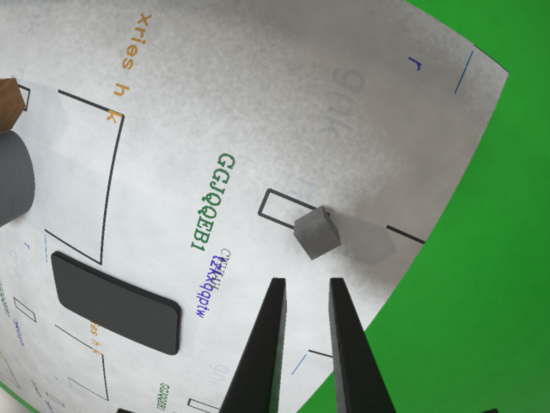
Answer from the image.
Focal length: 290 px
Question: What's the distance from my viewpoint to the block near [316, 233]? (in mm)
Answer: 185

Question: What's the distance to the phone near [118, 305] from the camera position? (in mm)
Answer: 248

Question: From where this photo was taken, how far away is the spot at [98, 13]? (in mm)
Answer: 167

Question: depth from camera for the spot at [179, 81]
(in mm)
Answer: 182

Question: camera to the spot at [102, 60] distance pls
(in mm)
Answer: 180

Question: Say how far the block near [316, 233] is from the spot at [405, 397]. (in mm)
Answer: 1723

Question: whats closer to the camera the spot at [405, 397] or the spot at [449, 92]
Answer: spot at [449, 92]

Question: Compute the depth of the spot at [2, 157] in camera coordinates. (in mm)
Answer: 181

